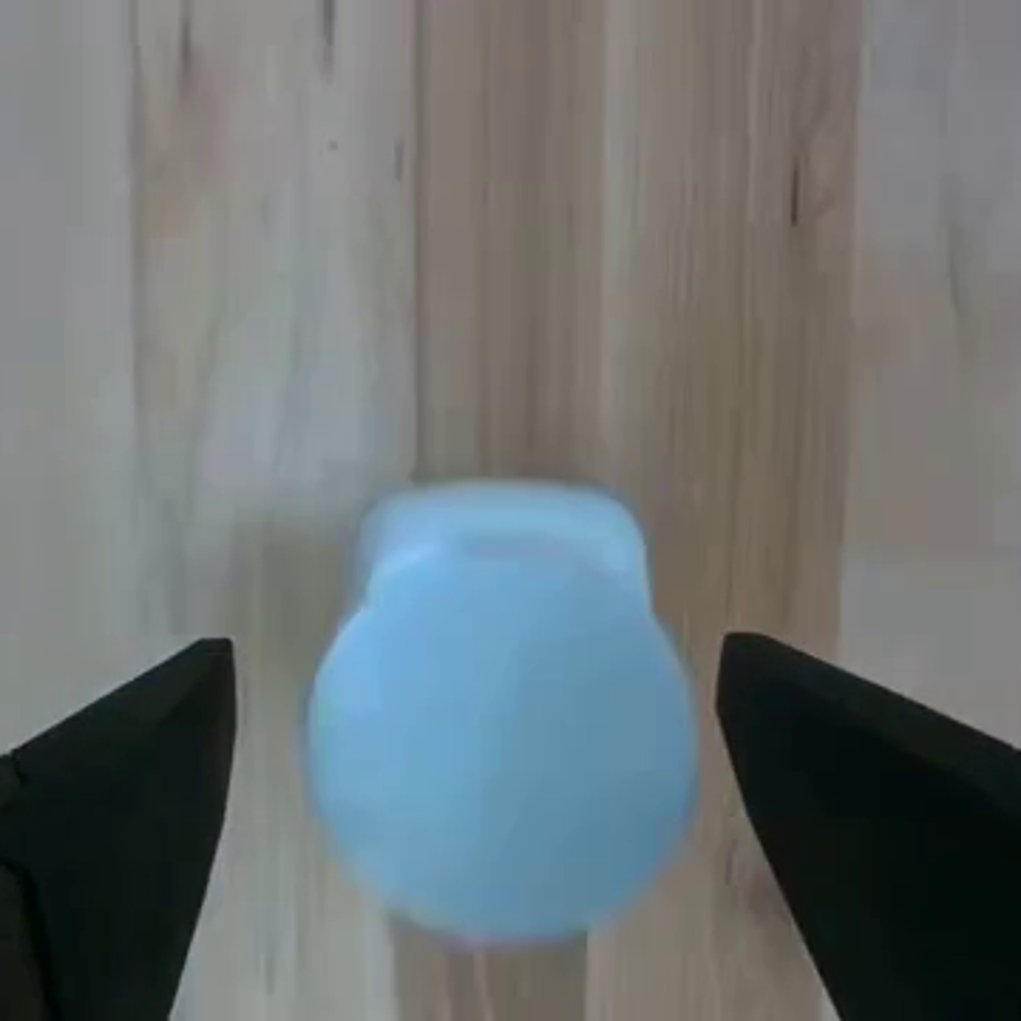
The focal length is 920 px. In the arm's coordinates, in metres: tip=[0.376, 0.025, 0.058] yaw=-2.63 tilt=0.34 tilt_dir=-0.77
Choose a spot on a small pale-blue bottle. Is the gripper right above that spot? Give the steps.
Small pale-blue bottle: at (497, 750)
Where the gripper would land: (476, 681)
Offset right in the image ≈ 0.002 m
Offset up in the image ≈ -0.002 m
Image right, in the arm's axes = (cos(yaw), sin(yaw)) = (cos(-2.63), sin(-2.63)) = (-0.872, -0.490)
Image up, in the arm's axes = (-sin(yaw), cos(yaw)) = (0.490, -0.872)
Move = offset right · image right + offset up · image up = 0.002 · (-0.872, -0.490) + (-0.002) · (0.490, -0.872) = (-0.003, 0.001) m
New position = tip + move = (0.376, 0.025) + (-0.003, 0.001) = (0.373, 0.026) m
Distance to move = √((-0.003)² + 0.001²) = 0.003 m
Lined up (within 0.02 m)? 0.003 < 0.02, so yes
